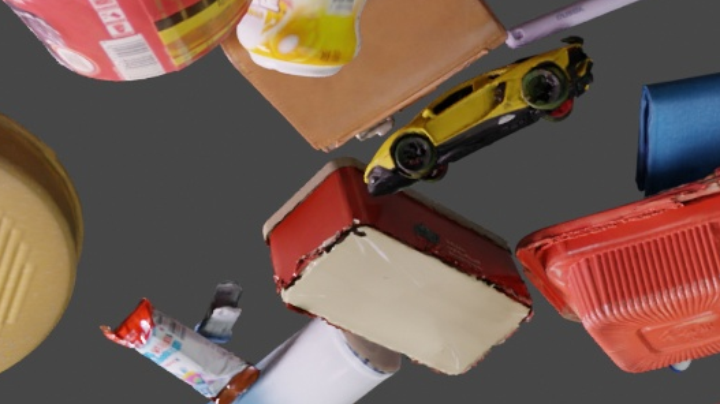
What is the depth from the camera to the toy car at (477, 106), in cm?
74.2
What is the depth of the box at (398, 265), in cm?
80.9
